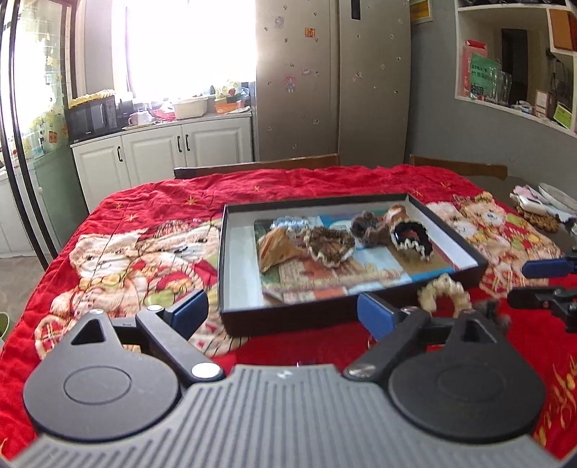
### Next, the distance between the spot at pixel x=160, y=215 and the spot at pixel x=208, y=233.
(A) 12.5 centimeters (B) 22.3 centimeters
A

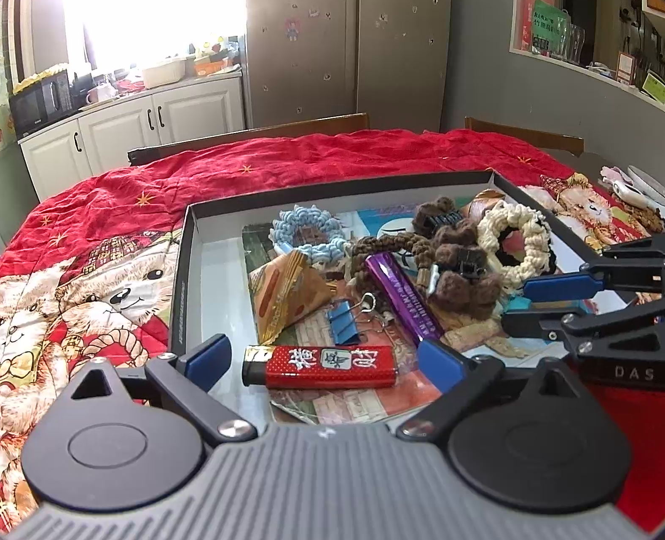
### Next, the distance between the spot at pixel x=522, y=167 and the spot at pixel x=226, y=227.
(A) 45.4 centimeters (B) 96.0 centimeters (C) 21.5 centimeters
A

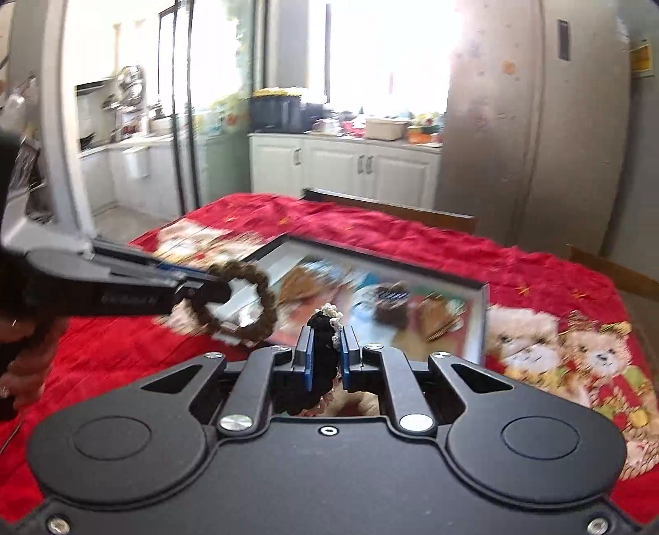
### Next, the distance between the spot at pixel x=109, y=56 and the spot at pixel x=445, y=196.
(A) 225.2 centimeters (B) 407.4 centimeters
B

